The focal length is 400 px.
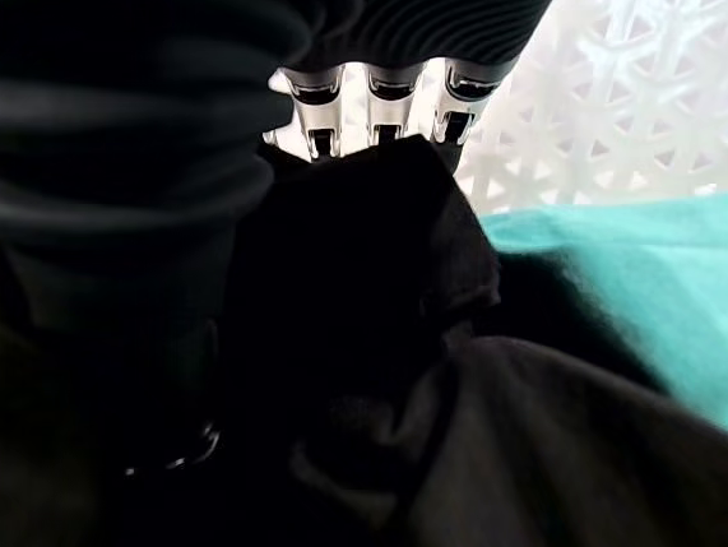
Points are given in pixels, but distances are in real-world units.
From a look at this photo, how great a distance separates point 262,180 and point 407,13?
0.048 m

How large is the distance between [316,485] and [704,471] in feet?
0.282

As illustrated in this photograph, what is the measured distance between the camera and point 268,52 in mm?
60

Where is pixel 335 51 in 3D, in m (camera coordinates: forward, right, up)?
(0.110, -0.008, 0.060)

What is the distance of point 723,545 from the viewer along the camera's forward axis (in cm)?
8.6

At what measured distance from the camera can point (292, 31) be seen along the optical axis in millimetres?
60

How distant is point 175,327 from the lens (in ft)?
0.226

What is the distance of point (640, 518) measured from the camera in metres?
0.098

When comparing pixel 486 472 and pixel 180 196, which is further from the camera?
pixel 486 472

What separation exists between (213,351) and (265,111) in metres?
0.048

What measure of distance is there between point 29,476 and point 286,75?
128 mm

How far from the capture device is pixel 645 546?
0.093m

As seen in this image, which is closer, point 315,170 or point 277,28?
point 277,28

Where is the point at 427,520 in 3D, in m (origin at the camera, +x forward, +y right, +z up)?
(0.102, 0.016, -0.063)

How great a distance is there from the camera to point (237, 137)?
0.065 m

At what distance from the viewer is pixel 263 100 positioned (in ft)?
0.219
